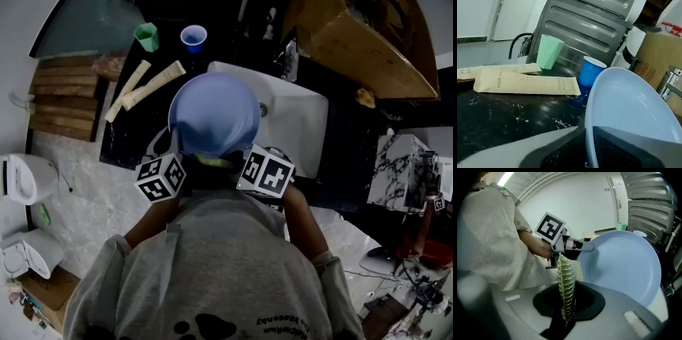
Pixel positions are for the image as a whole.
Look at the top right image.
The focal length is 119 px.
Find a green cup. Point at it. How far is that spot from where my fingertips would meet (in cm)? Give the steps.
Where the fingertips would meet: at (593, 123), depth ≈ 11.0 cm
Green cup: at (549, 51), depth ≈ 32.3 cm
Forward = object depth − fingertip depth = 32.3 − 11.0 = 21.3 cm
Right of the fingertips ≈ -10.8 cm
Down from the fingertips ≈ -10.2 cm
Straight-line distance = √(forward² + right² + down²) = √(21.3² + (-10.8)² + (-10.2)²) = 26.0 cm
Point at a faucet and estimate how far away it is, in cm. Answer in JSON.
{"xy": [672, 83], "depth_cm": 35.2}
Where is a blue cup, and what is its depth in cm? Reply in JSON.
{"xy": [593, 72], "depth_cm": 33.6}
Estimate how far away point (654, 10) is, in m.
1.849
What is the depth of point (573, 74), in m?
0.400
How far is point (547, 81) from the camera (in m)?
0.228
